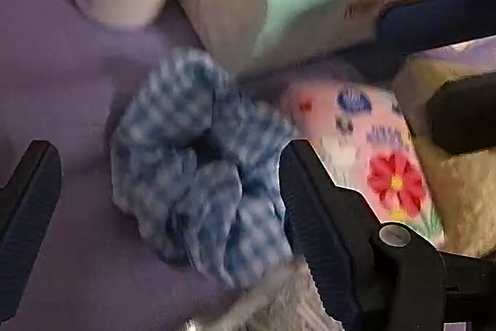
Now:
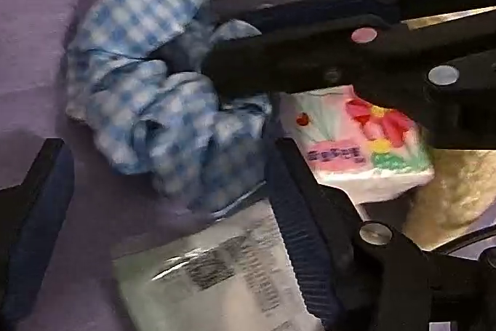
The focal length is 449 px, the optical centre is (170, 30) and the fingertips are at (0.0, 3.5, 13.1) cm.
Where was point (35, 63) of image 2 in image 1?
[80, 157]
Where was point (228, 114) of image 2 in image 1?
[250, 200]
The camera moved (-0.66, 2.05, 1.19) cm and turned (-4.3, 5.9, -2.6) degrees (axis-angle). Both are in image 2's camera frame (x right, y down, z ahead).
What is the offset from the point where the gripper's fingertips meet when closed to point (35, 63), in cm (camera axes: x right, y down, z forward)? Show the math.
In image 1: (80, 157)
Lens distortion: too large to triangulate
Estimated depth ≈ 14.0 cm
Right of the camera = (x - centre x) · depth / focal length = (35 - 170) · 14.0 / 449 = -4.2 cm
Down from the camera = (y - centre y) · depth / focal length = (63 - 30) · 14.0 / 449 = 1.0 cm
Offset = (right, down, depth) - fingertips = (-4.2, 1.0, 14.0) - (0.0, 3.5, 13.1) = (-4.2, -2.5, 0.9) cm
Between the fingers? no
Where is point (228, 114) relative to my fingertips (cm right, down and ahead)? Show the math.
In image 1: (250, 200)
Lens distortion: too large to triangulate
Estimated depth ≈ 12.1 cm
Right of the camera = (x - centre x) · depth / focal length = (228 - 170) · 12.1 / 449 = 1.6 cm
Down from the camera = (y - centre y) · depth / focal length = (114 - 30) · 12.1 / 449 = 2.3 cm
Offset = (right, down, depth) - fingertips = (1.6, 2.3, 12.1) - (0.0, 3.5, 13.1) = (1.6, -1.2, -1.0) cm
Between the fingers? maybe
